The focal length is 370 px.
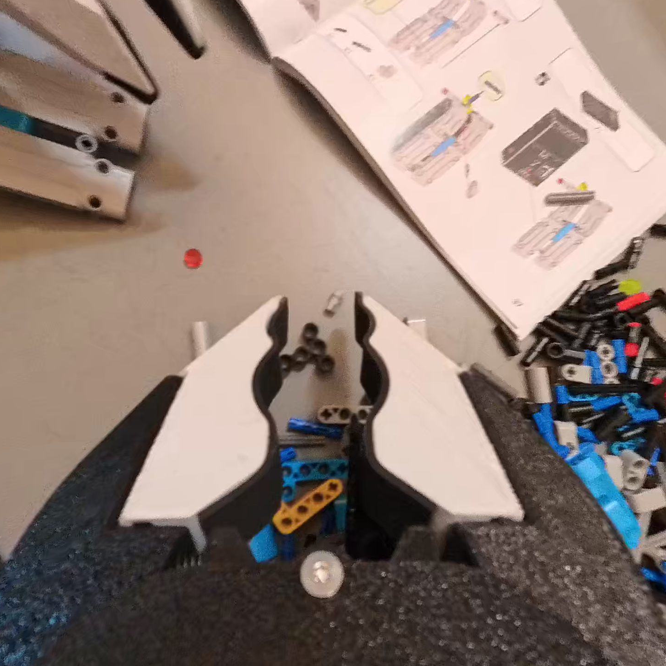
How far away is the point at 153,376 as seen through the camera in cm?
16.6

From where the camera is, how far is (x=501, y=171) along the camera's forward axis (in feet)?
0.607

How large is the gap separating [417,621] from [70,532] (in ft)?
0.180

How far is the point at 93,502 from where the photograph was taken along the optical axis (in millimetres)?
64

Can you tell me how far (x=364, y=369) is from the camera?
4.37 inches

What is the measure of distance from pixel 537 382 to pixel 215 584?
6.39 inches

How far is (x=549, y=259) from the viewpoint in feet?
0.596

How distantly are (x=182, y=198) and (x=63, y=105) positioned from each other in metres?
0.058

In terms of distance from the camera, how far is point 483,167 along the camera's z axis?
0.184 meters

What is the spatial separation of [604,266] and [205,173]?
201mm

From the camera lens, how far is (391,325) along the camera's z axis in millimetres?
113

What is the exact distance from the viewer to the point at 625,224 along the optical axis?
0.188 metres

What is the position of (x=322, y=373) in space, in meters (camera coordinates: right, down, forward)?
(-0.005, 0.019, 0.171)

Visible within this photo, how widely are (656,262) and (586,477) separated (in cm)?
11.5

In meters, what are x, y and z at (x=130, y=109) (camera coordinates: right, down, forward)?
(-0.093, -0.102, 0.169)

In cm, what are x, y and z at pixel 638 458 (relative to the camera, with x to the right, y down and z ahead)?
(13.2, 5.4, 16.2)

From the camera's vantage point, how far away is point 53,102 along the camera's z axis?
158 millimetres

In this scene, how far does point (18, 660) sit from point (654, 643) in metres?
0.081
